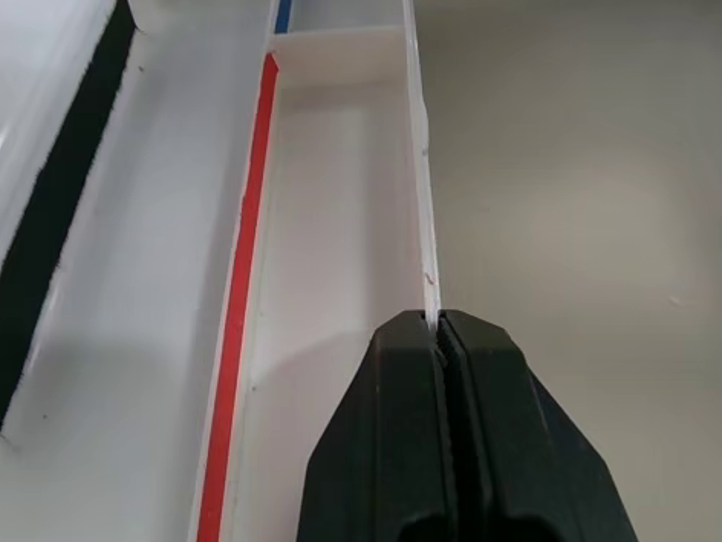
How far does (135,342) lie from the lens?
0.137 metres

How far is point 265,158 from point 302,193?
1.6 centimetres

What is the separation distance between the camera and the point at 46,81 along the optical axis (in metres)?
0.152

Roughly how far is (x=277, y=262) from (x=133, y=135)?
0.062 meters

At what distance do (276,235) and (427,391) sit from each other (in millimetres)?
93

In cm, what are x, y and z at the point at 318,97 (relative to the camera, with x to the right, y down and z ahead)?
(-1.2, -5.2, 18.2)

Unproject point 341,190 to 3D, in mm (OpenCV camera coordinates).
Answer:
(-5, -21, 162)

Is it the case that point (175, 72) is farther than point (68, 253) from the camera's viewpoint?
Yes

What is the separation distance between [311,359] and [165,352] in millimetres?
33

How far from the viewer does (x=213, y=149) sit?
6.69 inches

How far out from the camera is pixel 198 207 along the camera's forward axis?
0.158 m

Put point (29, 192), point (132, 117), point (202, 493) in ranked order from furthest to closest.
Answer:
point (132, 117) > point (29, 192) > point (202, 493)

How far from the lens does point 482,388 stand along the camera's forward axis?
6.9 cm

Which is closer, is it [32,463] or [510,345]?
[510,345]

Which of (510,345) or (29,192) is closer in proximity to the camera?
(510,345)

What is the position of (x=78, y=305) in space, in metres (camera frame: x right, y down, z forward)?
(-0.065, 0.008, 0.142)

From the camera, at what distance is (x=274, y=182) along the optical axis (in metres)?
0.165

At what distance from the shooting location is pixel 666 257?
14.2cm

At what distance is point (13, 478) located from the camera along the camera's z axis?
122mm

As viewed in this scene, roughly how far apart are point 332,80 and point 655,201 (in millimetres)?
98

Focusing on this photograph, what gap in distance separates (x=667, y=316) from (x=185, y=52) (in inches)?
6.11

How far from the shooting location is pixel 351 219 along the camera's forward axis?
0.157 meters

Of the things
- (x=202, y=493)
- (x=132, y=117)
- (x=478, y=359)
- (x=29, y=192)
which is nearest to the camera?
(x=478, y=359)
